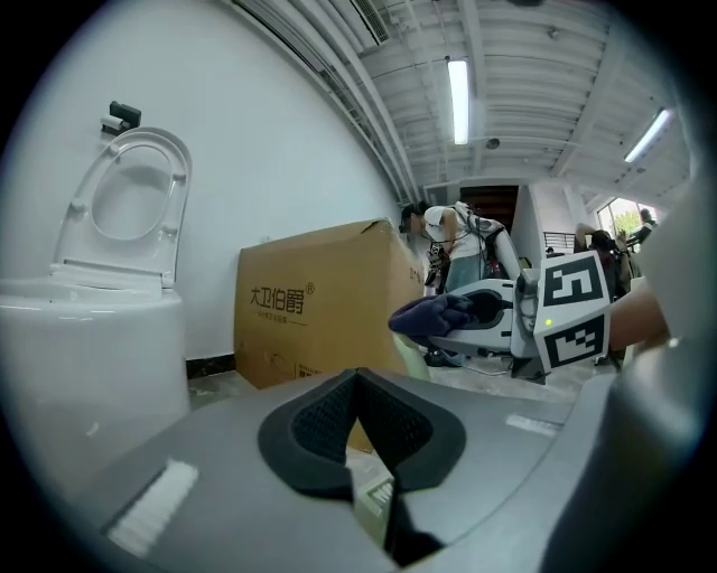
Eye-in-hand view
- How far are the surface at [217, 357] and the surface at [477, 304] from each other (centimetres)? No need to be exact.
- That's roughly 104 centimetres.
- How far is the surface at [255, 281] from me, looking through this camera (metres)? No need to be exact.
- It's roughly 0.64 metres from the lens.
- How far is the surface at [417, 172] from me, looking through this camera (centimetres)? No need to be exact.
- Maybe 278 centimetres.
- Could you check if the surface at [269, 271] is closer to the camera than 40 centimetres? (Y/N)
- N
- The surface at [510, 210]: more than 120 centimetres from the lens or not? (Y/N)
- Y
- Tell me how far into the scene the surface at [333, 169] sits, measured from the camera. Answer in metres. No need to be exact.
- Roughly 1.43 metres.
